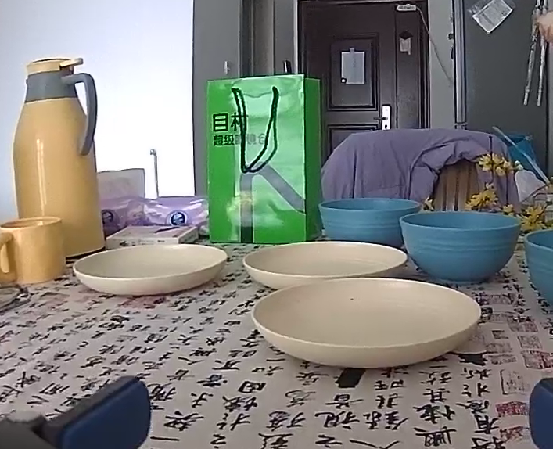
How much farther the spot at [521, 3] is than the spot at [396, 360] from the camera: 2.6 meters.
The nearer to the camera, of the spot at [205, 51] and the spot at [154, 329], is the spot at [154, 329].
Measured point to point, the spot at [488, 121] and the spot at [205, 51] are 1.7 meters apart.
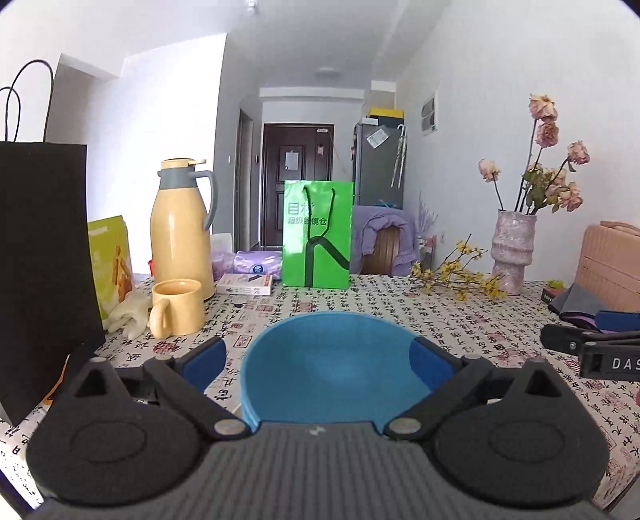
How much farther the spot at [91, 127] is than the spot at [473, 260] from the camera: 0.9 meters.
The nearer to the camera, of the spot at [483, 261] and the spot at [529, 364], is the spot at [529, 364].
Measured point to point, the spot at [529, 364] and the spot at [473, 260] are 1.8 meters apart.
